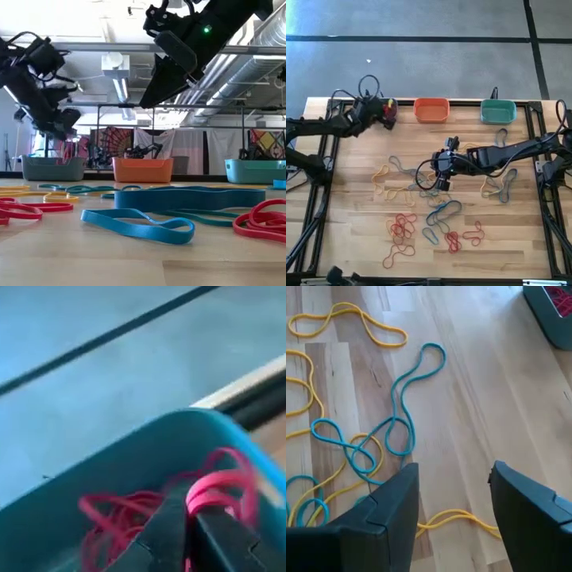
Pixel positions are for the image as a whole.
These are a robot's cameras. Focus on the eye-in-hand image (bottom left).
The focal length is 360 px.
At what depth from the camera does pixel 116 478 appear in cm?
19.4

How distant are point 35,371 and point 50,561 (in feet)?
5.324

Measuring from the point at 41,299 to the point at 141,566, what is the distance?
2.244m

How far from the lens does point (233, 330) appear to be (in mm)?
1603

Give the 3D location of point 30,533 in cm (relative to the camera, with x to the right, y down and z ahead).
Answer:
(-5.8, 5.4, 18.7)

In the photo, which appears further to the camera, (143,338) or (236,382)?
(143,338)

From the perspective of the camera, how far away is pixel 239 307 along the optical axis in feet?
5.535

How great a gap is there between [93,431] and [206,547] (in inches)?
53.41

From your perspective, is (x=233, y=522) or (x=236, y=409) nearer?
(x=233, y=522)

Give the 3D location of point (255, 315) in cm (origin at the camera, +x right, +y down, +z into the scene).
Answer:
(50.3, -50.6, 163.0)

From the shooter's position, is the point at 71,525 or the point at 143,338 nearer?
the point at 71,525

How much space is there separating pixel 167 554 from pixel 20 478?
1.382 meters

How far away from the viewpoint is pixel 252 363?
145.7 cm

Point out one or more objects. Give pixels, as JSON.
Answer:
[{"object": "red rubber band", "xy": [223, 482]}]

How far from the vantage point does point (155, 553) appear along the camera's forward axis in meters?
0.067

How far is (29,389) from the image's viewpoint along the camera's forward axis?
5.432 feet

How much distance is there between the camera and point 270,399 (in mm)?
232

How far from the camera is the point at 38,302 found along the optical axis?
2.099m
